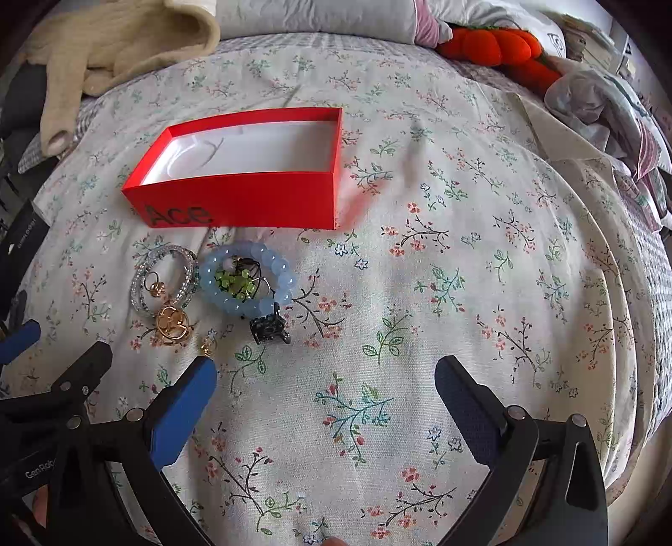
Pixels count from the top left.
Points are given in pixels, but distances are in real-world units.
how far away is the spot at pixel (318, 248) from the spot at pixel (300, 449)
0.137 meters
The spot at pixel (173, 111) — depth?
0.323 meters
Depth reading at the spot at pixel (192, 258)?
0.190 meters
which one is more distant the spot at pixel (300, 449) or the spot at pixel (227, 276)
the spot at pixel (227, 276)
